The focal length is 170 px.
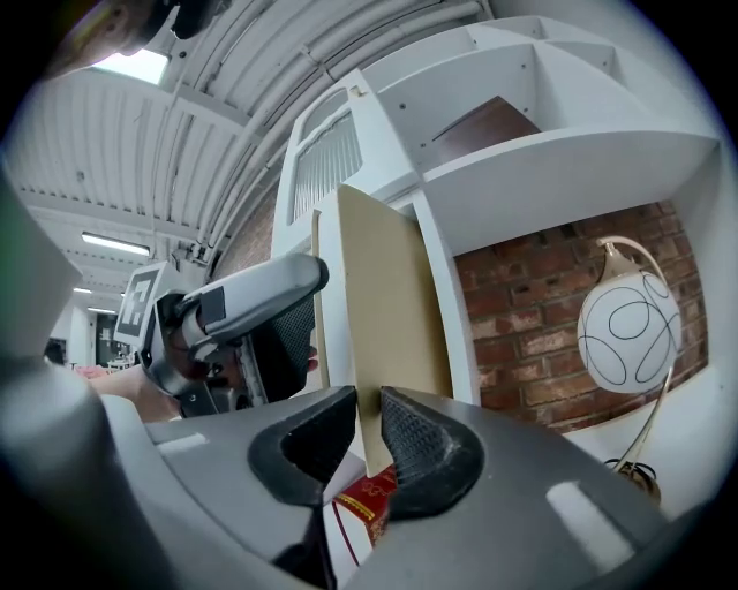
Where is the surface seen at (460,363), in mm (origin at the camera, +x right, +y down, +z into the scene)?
(78, 56, 133)

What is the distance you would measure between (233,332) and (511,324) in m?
0.474

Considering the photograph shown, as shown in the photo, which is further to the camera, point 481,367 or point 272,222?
point 272,222

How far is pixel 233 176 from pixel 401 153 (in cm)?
185.1

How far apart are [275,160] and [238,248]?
108.4 cm

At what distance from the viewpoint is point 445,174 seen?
15.8 centimetres

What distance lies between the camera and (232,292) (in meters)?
0.082

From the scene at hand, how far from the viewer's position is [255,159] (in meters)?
1.033

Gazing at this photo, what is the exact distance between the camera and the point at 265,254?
1131 millimetres

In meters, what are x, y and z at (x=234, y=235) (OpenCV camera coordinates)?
(-1.801, -0.830, 1.931)

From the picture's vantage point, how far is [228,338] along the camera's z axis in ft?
0.292

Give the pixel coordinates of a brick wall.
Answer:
[542, 334]

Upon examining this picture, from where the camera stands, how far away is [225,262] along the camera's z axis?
80.56 inches

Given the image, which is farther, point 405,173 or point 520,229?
point 520,229

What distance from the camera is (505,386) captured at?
0.316 meters

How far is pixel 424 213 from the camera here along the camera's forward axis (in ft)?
0.553

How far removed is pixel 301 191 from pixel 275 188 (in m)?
1.409

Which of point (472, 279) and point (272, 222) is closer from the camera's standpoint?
point (472, 279)
